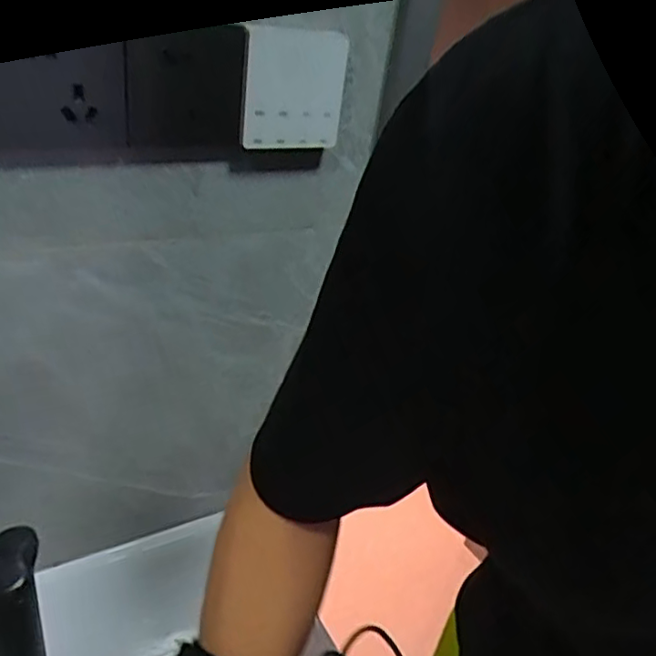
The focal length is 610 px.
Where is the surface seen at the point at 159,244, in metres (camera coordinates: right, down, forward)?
(-0.136, -0.067, 0.496)

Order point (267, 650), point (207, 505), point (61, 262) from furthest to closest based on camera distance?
point (207, 505)
point (61, 262)
point (267, 650)

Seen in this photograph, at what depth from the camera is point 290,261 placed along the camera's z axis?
0.562m

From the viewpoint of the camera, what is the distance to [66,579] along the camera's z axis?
57.0 cm

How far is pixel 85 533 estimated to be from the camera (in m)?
0.590

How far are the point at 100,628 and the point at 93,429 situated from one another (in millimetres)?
179

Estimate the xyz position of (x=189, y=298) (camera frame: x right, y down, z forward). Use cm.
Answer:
(-12.1, -2.6, 53.4)

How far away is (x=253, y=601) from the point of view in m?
0.401

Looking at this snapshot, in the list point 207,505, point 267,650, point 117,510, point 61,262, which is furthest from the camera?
point 207,505

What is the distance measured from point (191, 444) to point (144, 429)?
0.057 m

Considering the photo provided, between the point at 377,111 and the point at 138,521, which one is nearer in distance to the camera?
the point at 377,111

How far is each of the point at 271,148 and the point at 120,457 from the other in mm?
312

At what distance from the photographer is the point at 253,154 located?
481 millimetres

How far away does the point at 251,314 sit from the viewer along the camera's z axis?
0.568 m

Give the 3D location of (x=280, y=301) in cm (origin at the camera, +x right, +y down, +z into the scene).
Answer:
(-4.5, -2.5, 57.6)

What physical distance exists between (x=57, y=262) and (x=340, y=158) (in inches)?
9.86

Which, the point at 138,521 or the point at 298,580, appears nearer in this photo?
the point at 298,580

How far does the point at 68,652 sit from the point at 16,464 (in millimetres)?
168

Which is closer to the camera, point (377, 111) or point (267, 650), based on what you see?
point (267, 650)

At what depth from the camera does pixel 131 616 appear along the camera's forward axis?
0.567 meters

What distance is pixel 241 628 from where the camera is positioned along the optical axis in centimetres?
40.1

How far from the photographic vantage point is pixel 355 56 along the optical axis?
1.624 ft

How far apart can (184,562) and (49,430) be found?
201 mm
